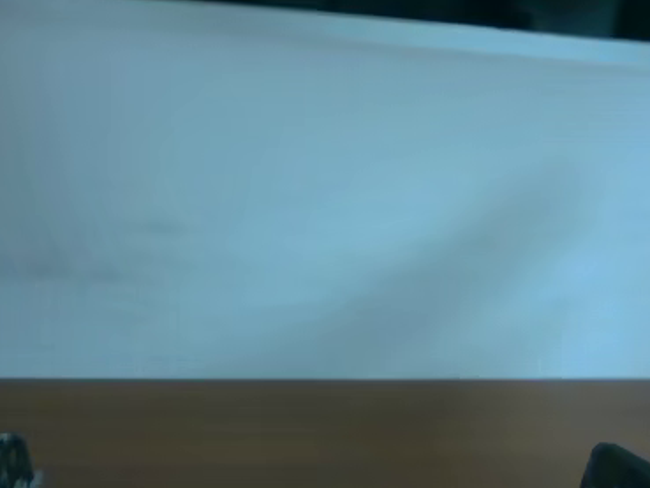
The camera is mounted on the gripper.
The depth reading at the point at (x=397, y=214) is 60.9 cm.
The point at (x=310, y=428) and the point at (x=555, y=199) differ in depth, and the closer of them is the point at (x=310, y=428).
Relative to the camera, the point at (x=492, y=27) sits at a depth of 63.3 cm.
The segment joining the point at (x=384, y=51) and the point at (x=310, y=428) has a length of 37.3 cm.
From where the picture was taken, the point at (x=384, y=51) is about 56.7 cm away.
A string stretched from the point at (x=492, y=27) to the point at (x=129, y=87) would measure 38.8 cm.
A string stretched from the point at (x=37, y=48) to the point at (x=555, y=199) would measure 54.2 cm.
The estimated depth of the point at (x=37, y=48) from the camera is 52.4 cm.
